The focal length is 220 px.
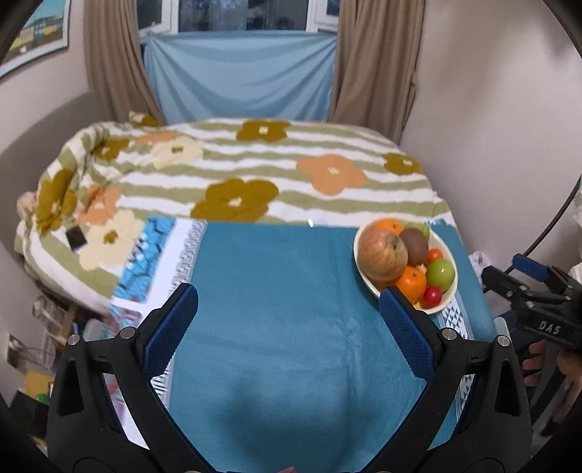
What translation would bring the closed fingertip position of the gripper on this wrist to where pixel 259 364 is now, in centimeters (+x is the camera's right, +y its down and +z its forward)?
(-3.7, 13.9, 10.2)

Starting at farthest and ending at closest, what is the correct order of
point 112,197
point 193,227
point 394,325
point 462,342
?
point 112,197 → point 193,227 → point 394,325 → point 462,342

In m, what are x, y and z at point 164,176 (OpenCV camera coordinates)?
(-0.511, -0.188, 0.801)

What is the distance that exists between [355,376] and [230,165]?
0.837m

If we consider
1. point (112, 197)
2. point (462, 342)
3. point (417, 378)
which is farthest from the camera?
point (112, 197)

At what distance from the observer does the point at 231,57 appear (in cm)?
112.3

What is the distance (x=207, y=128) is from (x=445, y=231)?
1169mm

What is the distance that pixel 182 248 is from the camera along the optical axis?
347mm

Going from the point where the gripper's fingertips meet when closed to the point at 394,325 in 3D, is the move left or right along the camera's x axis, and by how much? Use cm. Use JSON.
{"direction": "right", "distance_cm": 5.0}

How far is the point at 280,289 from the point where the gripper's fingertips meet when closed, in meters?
0.192

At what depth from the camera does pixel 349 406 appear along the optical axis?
0.638 feet

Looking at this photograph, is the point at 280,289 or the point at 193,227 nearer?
the point at 280,289

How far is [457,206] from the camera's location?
0.860 metres

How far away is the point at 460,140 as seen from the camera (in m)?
0.789

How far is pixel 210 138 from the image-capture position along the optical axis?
3.362 ft

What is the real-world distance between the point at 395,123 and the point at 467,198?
2.490ft

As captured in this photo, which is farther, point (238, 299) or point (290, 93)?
point (290, 93)

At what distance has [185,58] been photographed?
1.064m

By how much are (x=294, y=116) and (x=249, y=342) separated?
1.517m

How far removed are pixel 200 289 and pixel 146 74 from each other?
5.187ft

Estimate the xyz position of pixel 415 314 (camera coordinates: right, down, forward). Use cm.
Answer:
(5.4, 3.9, 7.9)

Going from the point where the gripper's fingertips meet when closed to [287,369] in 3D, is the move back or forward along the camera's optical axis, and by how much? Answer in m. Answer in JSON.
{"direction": "forward", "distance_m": 0.100}

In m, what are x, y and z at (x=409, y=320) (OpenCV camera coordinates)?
(0.050, 0.041, 0.077)

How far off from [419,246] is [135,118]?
1.774 metres

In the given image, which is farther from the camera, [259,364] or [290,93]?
[290,93]

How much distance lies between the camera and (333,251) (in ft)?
1.207

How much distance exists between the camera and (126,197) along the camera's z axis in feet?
2.341
